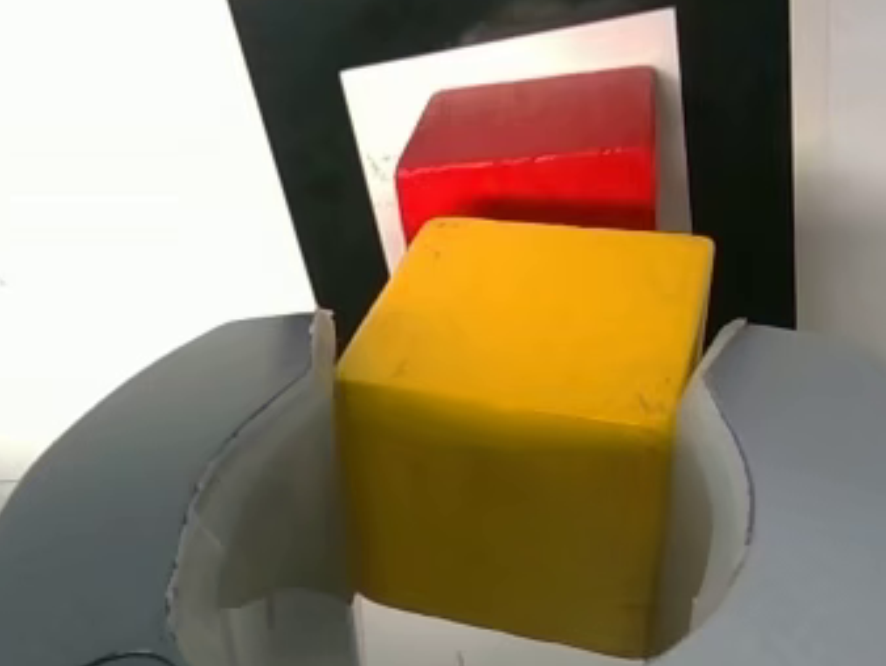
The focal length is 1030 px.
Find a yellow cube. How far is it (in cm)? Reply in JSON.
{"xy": [517, 420], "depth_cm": 11.2}
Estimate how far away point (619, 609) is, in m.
0.119
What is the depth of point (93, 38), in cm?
20.3
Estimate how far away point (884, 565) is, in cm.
7.3
